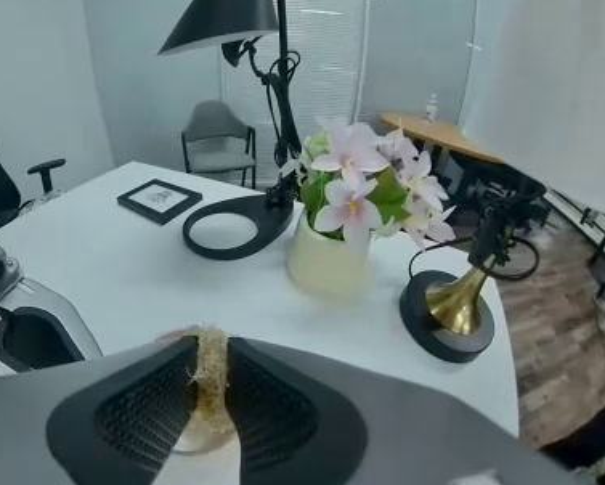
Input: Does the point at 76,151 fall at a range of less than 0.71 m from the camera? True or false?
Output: False.
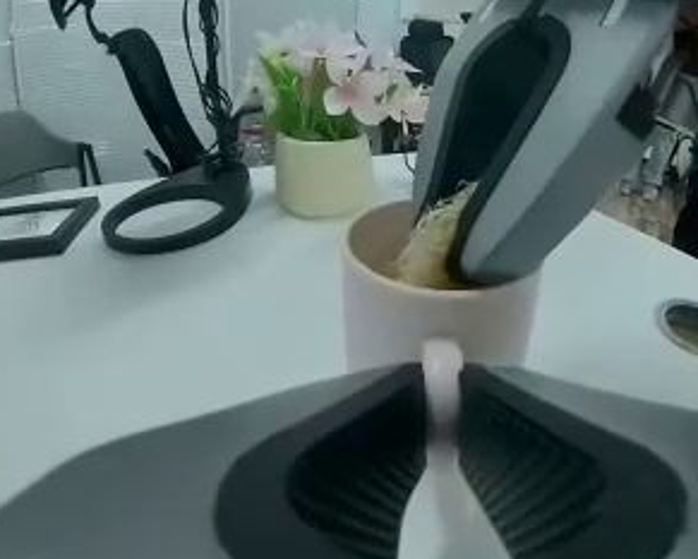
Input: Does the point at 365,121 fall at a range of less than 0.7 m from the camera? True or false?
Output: True.
